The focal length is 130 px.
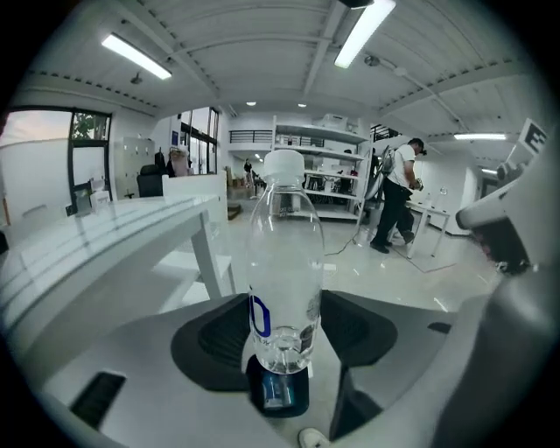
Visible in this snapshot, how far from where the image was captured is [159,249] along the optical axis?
0.155 m

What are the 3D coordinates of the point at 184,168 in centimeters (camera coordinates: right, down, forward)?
(-305.0, -182.9, 336.1)

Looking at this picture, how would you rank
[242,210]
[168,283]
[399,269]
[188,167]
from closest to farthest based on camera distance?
1. [168,283]
2. [399,269]
3. [242,210]
4. [188,167]

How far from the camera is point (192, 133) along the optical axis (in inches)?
162.61

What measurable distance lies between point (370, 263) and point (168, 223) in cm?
174.2

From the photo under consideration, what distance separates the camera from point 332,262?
4.510 feet

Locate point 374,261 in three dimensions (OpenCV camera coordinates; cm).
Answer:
(112.7, 41.6, 139.3)

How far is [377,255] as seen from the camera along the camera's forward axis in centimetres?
153.5

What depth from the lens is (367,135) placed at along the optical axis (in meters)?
2.471

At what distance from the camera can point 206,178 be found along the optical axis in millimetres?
534

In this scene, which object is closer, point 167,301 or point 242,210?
point 167,301

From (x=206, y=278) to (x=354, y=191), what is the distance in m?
3.397

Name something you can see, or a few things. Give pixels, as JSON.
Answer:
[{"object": "bottle", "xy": [284, 262]}, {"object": "dark bin", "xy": [276, 396]}, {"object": "person", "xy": [395, 197]}]

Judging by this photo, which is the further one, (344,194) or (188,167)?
(188,167)

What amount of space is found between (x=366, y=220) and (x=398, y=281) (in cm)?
219.1

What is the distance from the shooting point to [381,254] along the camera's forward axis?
1557 millimetres

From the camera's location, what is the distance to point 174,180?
524mm

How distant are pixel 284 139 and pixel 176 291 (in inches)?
103.09
